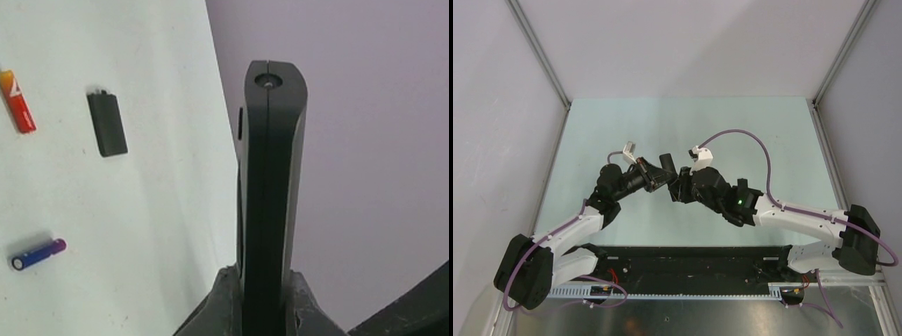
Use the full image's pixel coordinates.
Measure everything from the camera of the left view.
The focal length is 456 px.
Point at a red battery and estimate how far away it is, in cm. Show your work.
Position in the image: (16, 100)
Edge pixels: (2, 70), (28, 133)
Size in pixels = √((28 - 2)² + (133 - 70)²) = 68 px
Physical size ≈ 4.4 cm
Distance = focal length × physical size / size in pixels = 456 × 4.4 / 68 = 29.5 cm
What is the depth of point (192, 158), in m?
0.59
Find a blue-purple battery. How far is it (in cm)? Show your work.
Position in the image: (39, 253)
Edge pixels: (13, 265), (66, 244)
Size in pixels = √((66 - 13)² + (265 - 244)²) = 57 px
Physical size ≈ 4.1 cm
Distance = focal length × physical size / size in pixels = 456 × 4.1 / 57 = 32.8 cm
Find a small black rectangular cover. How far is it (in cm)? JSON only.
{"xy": [107, 122], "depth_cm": 41.3}
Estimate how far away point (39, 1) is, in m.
0.35
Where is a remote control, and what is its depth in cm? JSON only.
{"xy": [271, 186], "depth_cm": 8.9}
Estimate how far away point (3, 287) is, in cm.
29.1
